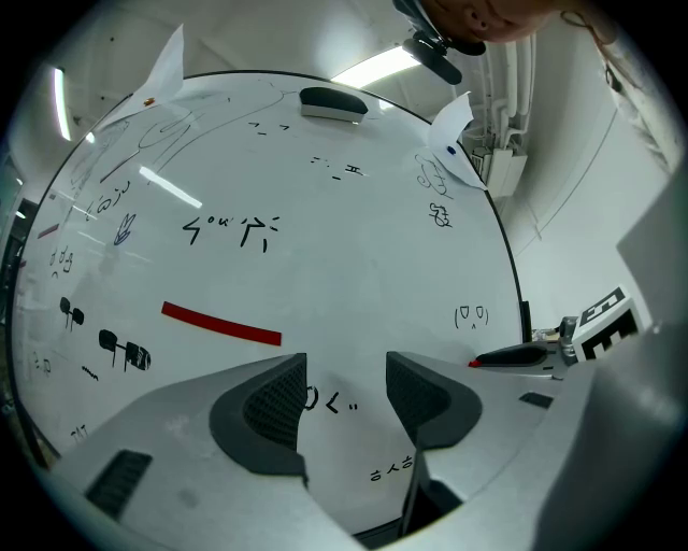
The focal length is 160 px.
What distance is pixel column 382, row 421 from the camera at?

0.123 m

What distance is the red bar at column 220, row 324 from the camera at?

0.105 m

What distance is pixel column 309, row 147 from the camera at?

0.178 m

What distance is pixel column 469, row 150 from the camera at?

1.481 m

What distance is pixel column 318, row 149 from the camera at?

0.183 m

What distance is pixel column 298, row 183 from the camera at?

0.159 m

